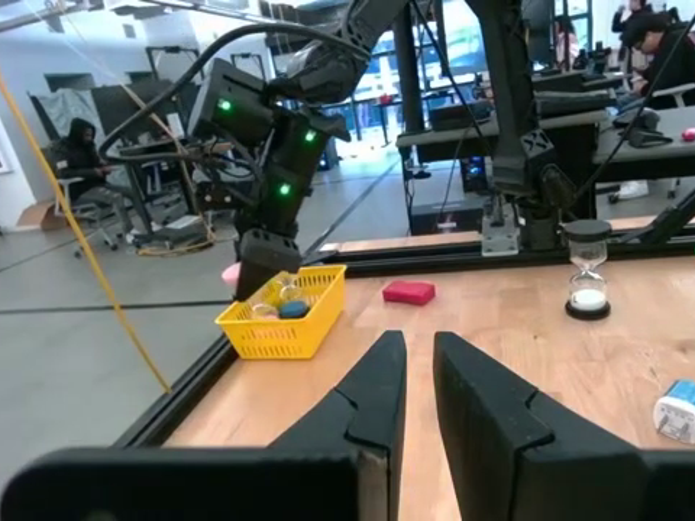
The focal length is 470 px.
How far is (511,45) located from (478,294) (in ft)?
0.998

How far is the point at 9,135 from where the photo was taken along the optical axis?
554.5 centimetres

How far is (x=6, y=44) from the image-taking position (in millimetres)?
4568

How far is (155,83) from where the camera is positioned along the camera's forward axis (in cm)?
444.7

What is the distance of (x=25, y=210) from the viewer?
19.178ft

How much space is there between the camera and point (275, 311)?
59.9cm

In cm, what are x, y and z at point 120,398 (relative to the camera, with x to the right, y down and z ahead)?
(-99.0, 60.7, 209.5)

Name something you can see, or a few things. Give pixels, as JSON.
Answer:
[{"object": "glass hourglass", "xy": [585, 269]}]

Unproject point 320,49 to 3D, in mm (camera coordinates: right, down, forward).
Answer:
(-25, -200, 447)

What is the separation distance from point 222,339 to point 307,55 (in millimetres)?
329

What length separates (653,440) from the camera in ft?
1.050

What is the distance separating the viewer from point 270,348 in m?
0.524

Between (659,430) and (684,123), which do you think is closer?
(659,430)

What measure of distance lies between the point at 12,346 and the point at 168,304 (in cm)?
90.8

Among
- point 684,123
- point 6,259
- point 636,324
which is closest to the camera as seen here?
point 636,324

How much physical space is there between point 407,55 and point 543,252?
633 millimetres

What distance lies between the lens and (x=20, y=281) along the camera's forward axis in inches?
166.12

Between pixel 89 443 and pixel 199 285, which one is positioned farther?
pixel 199 285
